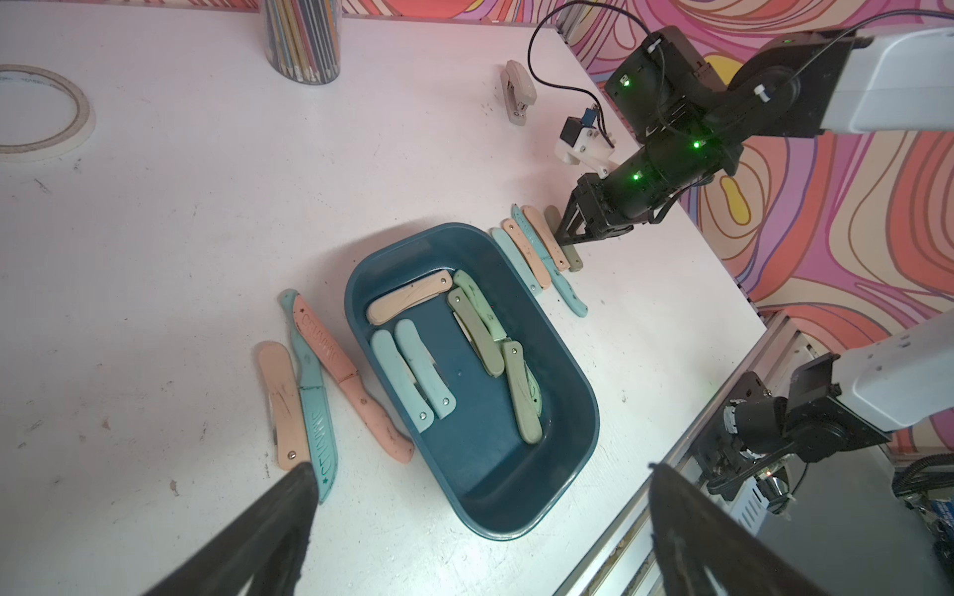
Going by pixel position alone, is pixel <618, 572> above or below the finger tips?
below
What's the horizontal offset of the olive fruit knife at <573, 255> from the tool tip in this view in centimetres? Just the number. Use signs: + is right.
13.1
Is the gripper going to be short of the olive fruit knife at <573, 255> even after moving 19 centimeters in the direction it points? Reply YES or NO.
YES
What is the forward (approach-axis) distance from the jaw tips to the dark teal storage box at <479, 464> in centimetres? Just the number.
14.7
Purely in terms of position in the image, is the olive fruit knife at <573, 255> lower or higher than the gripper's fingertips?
higher
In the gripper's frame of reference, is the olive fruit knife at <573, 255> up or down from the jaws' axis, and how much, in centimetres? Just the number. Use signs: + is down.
7.4
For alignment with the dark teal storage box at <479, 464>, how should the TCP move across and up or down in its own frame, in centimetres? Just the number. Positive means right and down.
(0.2, 18.5)
